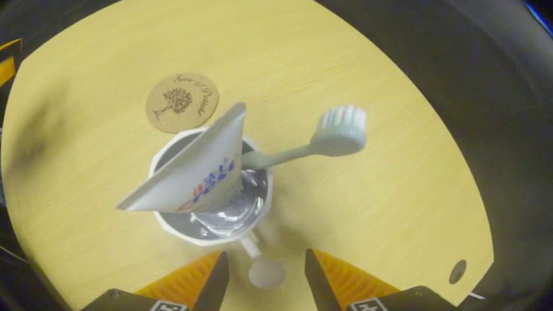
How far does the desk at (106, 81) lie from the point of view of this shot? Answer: 22.5 cm
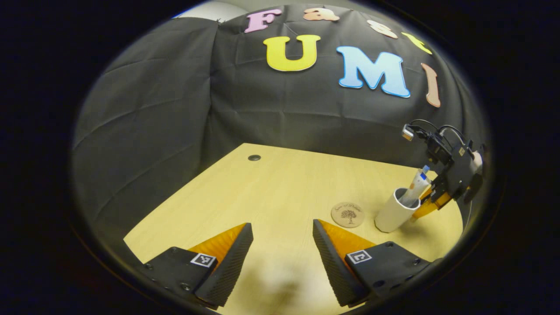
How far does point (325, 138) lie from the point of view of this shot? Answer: 73.3 cm
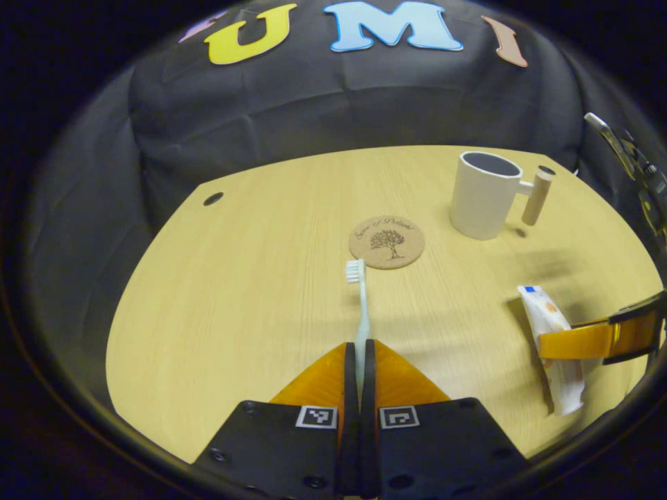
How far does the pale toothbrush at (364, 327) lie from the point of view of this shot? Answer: 15.0 cm
